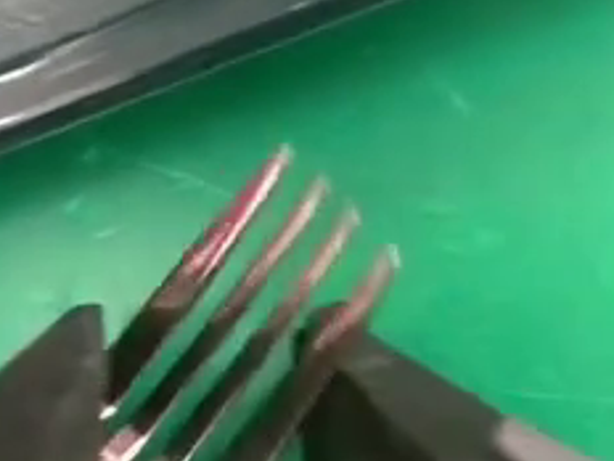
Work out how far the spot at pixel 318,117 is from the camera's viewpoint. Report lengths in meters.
Around 0.121 m.
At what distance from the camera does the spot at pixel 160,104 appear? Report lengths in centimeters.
Around 12.2 cm.
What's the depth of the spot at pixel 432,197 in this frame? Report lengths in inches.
Around 4.6 in.
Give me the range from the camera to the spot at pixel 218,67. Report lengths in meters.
Around 0.120 m.
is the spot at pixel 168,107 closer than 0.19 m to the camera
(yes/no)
Yes.
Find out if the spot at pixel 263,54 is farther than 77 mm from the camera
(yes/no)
Yes.
